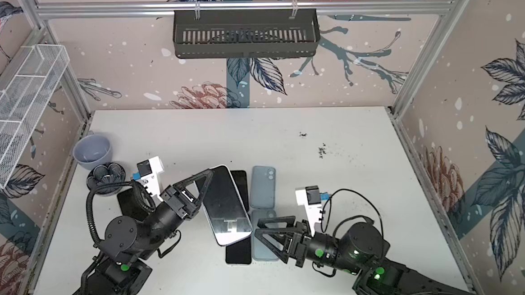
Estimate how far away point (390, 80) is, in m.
1.204
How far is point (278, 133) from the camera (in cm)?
118.5
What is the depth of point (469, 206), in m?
0.907
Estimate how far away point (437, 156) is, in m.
1.053
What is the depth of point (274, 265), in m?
0.871
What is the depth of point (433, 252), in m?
0.899
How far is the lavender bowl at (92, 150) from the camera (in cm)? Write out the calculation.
Edges: (74, 157), (110, 144)
True size ≈ 11.8 cm
Size in pixels = sqrt((110 - 74)^2 + (157 - 144)^2) = 38 px
Focal length ≈ 330 px
Distance from the camera = focal length * true size / size in pixels = 330 * 11.8 / 38 = 102.5 cm
